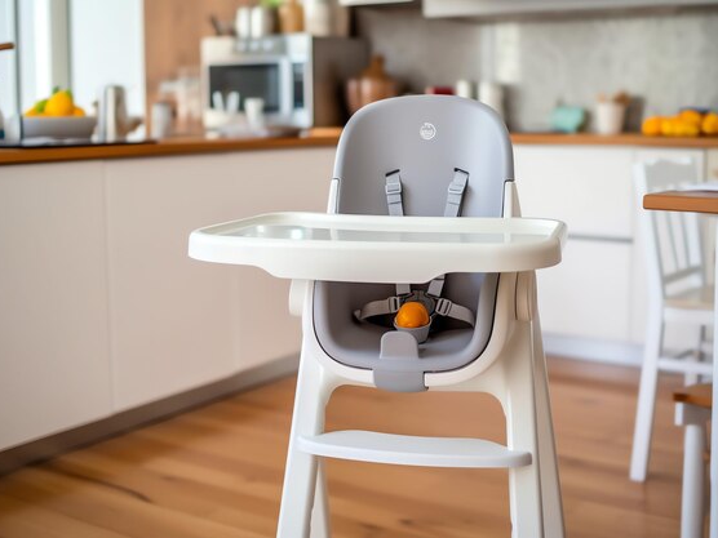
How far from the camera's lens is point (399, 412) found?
3270 mm

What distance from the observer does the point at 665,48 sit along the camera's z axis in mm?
4231

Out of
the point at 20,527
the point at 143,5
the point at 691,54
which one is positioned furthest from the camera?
the point at 143,5

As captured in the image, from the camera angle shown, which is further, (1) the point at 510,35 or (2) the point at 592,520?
(1) the point at 510,35

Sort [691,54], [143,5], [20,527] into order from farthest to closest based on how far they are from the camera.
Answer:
[143,5] → [691,54] → [20,527]

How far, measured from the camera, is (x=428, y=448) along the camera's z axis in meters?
1.67

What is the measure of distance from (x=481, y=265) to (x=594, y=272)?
253cm

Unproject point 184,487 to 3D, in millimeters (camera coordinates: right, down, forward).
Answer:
(-440, 548, 2611)

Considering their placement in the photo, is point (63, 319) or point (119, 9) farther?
point (119, 9)

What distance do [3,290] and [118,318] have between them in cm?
41

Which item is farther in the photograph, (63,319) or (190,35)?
(190,35)

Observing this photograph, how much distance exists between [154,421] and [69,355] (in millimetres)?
548

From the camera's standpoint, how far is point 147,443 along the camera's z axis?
2964mm

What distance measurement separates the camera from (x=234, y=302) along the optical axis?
3.29 meters

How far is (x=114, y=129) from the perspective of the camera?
328 cm

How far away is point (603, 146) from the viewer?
3.85 metres

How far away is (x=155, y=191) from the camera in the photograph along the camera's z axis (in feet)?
9.71

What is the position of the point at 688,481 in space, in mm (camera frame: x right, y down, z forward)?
(639, 413, 2004)

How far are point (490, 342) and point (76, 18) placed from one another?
3.75 meters

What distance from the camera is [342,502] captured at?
2.50 m

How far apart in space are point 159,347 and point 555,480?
145 cm

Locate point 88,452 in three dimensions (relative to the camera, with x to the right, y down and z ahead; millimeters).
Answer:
(-749, 508, 2882)

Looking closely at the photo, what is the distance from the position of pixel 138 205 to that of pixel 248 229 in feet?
3.95
